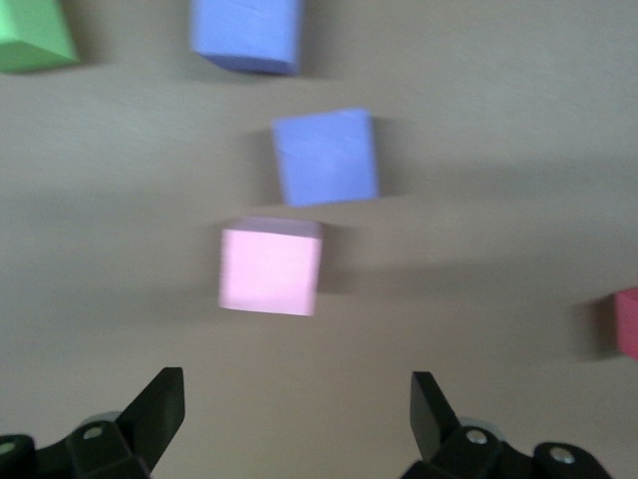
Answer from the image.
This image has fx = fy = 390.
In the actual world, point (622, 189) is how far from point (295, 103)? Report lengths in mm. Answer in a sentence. The distance from point (622, 189) to point (295, 103) is 277 mm.
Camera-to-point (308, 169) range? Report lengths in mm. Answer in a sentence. The distance between the lens and point (308, 169) is 257 mm.
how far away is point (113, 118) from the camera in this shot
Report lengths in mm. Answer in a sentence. Along the camera's viewing axis, point (113, 118) is 304 mm out.
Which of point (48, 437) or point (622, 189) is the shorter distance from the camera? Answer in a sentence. For point (48, 437) versus point (622, 189), closer to the camera is point (622, 189).
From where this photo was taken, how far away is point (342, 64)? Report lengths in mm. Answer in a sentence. From where the picture was taken, point (342, 64) is about 295 mm away.
